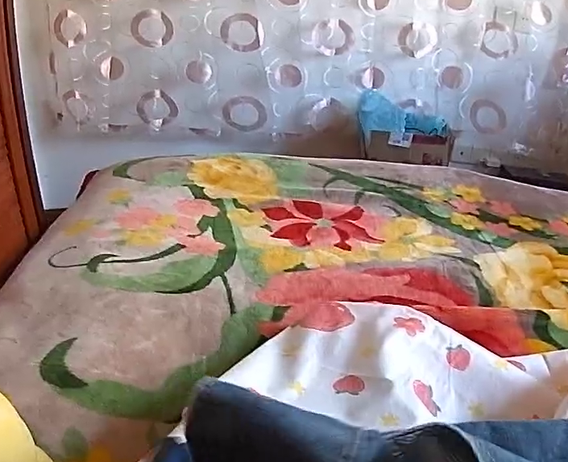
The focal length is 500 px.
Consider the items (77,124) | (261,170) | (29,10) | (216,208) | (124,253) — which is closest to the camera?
(124,253)

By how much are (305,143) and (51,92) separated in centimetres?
103.0

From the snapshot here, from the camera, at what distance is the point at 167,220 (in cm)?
91.4

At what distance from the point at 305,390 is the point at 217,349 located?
13.4 centimetres

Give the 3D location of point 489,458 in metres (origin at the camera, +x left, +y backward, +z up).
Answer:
(-0.082, -0.168, -0.086)

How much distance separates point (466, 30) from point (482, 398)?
1.599m

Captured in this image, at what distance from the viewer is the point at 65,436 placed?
0.445 metres

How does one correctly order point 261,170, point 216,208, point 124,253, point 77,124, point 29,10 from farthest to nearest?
point 77,124 → point 29,10 → point 261,170 → point 216,208 → point 124,253

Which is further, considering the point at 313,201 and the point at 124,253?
the point at 313,201

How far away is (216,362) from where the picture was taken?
587mm

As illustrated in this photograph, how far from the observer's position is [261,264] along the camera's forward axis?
2.629 feet

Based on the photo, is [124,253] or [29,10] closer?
[124,253]

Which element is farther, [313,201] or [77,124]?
[77,124]

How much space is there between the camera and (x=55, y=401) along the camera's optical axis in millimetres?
478

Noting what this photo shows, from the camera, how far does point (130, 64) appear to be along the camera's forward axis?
175.3 centimetres

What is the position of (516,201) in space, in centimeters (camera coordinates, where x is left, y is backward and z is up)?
(-58.0, -116.3, 9.2)

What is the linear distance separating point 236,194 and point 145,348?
0.523 meters

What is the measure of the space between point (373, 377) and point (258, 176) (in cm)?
68.5

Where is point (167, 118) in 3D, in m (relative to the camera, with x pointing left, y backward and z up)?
(0.444, -1.866, 0.444)

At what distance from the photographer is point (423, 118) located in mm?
1817

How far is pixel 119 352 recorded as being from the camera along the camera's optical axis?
0.566 metres

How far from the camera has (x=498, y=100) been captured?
1.809 m

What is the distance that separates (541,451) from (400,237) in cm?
73.8
